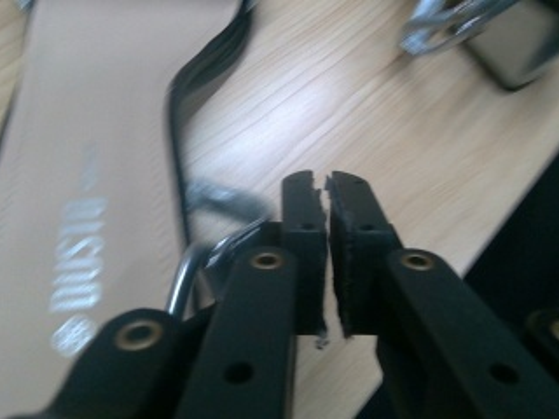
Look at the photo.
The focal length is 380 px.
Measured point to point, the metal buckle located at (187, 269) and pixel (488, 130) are 6.5 inches apart.
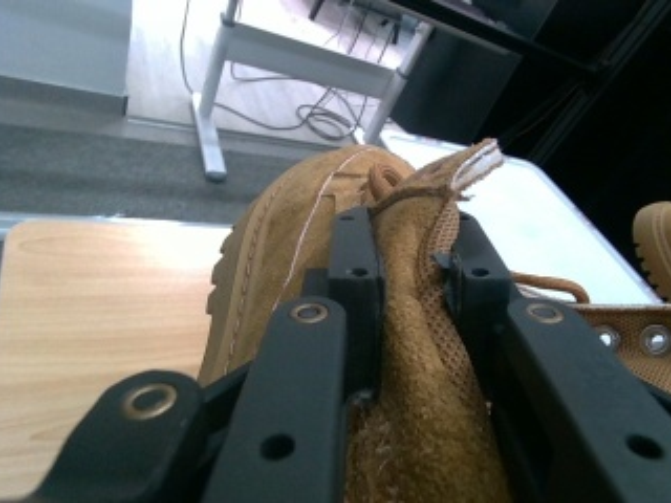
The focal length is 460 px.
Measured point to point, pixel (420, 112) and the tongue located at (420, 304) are 83.3 inches apart.
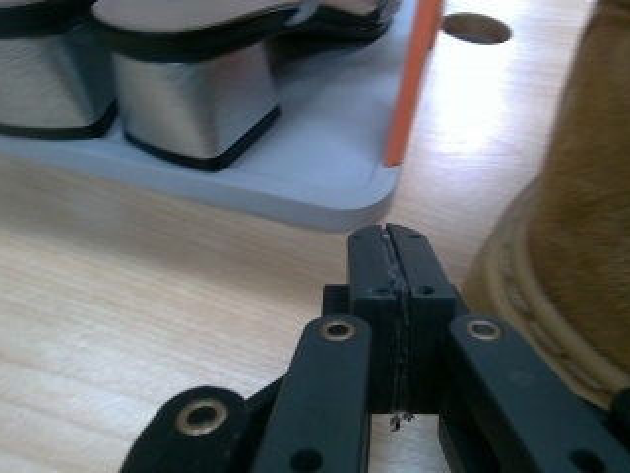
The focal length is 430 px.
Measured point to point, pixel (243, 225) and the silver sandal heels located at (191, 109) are 1.8 inches apart.
